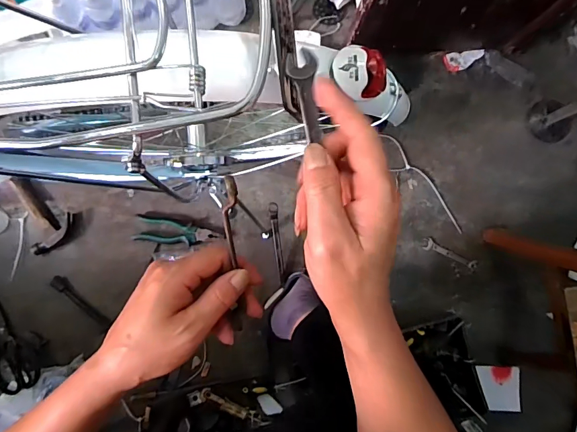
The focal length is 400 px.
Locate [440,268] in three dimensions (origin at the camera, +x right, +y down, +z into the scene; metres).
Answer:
(0.358, 0.124, 0.936)

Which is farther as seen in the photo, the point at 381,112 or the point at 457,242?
the point at 457,242

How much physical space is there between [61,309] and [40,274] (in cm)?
8.7

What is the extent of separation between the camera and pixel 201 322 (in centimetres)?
30.2

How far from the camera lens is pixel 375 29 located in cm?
79.6

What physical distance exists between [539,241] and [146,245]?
0.925m

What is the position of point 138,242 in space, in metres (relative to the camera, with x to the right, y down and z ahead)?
(-0.331, 0.058, 0.874)

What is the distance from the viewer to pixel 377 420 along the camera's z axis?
0.306 m

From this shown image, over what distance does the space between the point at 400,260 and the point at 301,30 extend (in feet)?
1.947

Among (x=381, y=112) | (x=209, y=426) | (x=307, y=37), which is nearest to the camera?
(x=381, y=112)

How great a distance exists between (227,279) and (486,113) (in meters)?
0.888

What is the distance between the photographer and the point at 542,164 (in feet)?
3.236

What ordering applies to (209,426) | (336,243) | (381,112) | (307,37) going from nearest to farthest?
(336,243) → (381,112) → (209,426) → (307,37)

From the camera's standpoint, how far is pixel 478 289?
0.939 m

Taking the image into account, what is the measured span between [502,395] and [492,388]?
1.10 inches

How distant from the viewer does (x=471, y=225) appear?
3.099ft

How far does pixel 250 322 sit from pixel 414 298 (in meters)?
0.391

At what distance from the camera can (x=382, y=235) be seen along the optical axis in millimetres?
242

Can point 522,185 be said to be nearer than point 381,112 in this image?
No

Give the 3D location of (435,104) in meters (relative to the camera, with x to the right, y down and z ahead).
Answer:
(0.356, -0.269, 0.962)

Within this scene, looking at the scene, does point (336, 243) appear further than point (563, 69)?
No

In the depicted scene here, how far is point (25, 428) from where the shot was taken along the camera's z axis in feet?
1.020

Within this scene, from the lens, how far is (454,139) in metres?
0.948
